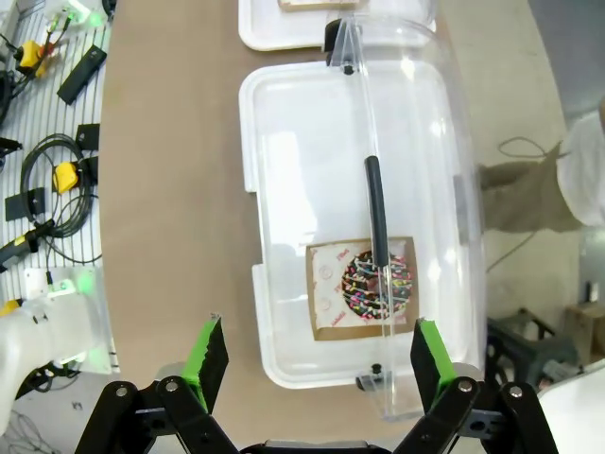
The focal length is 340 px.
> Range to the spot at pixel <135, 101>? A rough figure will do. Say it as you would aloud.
Forty-eight centimetres
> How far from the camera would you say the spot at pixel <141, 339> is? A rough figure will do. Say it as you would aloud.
Forty-eight centimetres
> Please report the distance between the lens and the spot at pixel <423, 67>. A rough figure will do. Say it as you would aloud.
Thirty centimetres
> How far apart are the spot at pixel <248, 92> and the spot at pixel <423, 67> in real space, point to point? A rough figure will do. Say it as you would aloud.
Twenty-five centimetres
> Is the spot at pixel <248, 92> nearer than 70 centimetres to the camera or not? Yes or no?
Yes
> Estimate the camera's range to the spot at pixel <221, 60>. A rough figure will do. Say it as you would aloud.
Forty-eight centimetres
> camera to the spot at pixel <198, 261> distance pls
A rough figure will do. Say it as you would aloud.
Forty-eight centimetres
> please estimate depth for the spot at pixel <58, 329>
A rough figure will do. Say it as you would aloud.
Fifty centimetres
